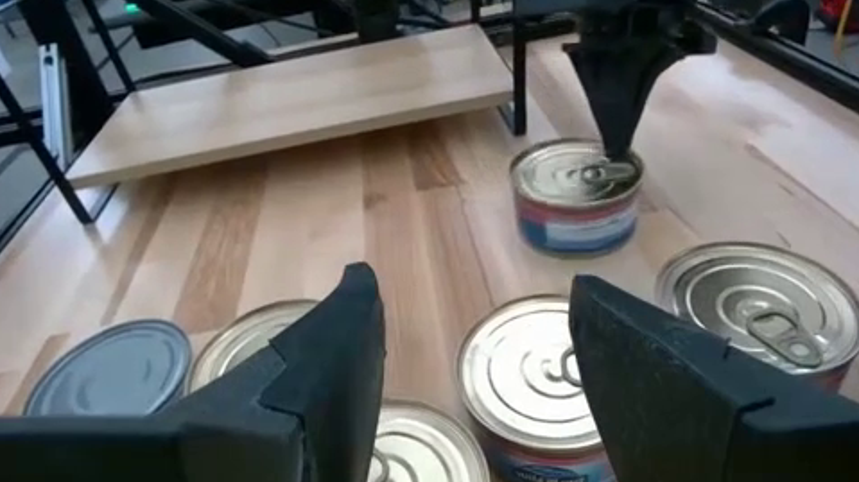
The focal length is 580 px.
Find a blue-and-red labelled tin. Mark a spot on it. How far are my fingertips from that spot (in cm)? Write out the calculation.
Where the fingertips would meet: at (482, 298), depth: about 10.9 cm
Blue-and-red labelled tin: at (574, 190), depth: about 37.1 cm
Forward = object depth - fingertip depth = 37.1 - 10.9 = 26.2 cm
Right of the fingertips: about 8.4 cm
Down from the fingertips: about -2.4 cm
Total distance = sqrt(forward^2 + right^2 + down^2) = sqrt(26.2^2 + 8.4^2 + (-2.4)^2) = 27.6 cm
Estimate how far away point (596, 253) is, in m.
0.37
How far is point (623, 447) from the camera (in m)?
0.09
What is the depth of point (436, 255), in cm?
39.8
